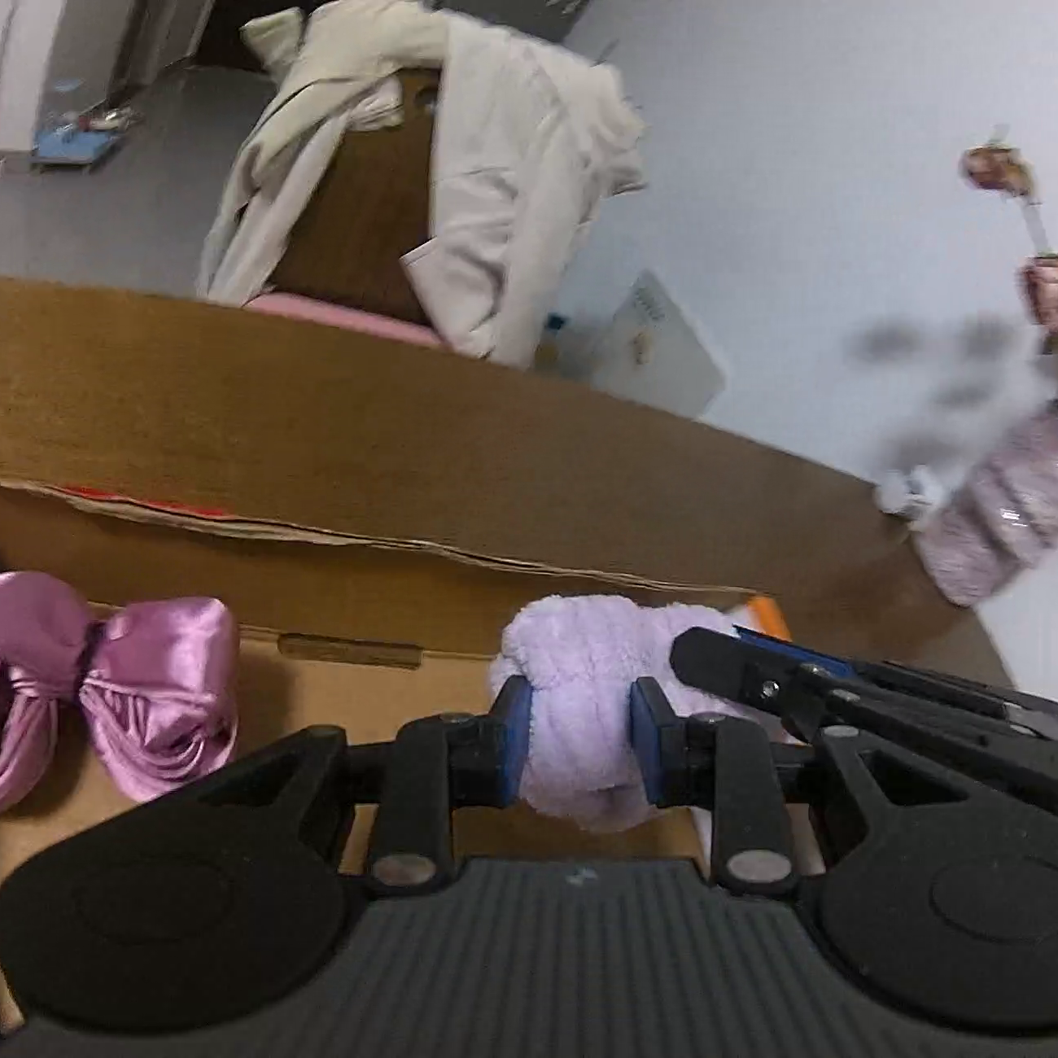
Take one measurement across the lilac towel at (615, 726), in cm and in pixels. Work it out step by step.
Actual size ~ 6.3 cm
Edges: (615, 596), (615, 830)
Apparent size = 830 - 596 = 234 px
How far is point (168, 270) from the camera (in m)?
1.324
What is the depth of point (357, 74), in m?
0.553
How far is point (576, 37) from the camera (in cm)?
182.8
